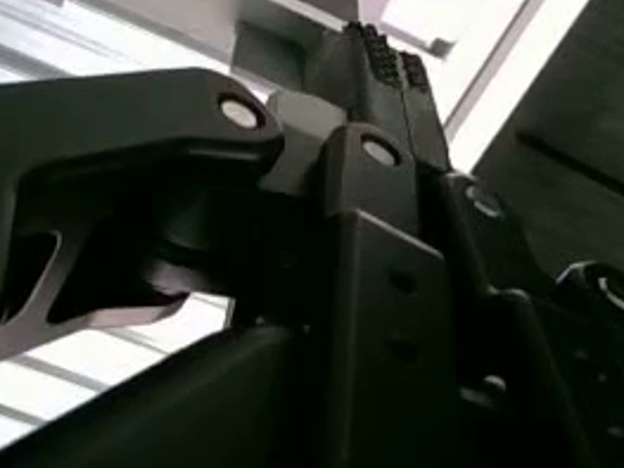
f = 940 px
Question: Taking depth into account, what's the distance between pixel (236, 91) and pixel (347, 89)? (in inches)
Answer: approx 1.4 inches

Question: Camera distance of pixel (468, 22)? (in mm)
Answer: It's about 361 millimetres away.

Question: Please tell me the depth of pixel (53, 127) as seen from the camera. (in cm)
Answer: Roughly 9.7 centimetres from the viewpoint.

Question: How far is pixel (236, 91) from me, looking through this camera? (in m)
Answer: I'd estimate 0.120 metres.

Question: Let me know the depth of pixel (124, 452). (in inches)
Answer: Pixel (124, 452) sits about 2.8 inches away.

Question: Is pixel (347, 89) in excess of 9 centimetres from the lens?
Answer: Yes.

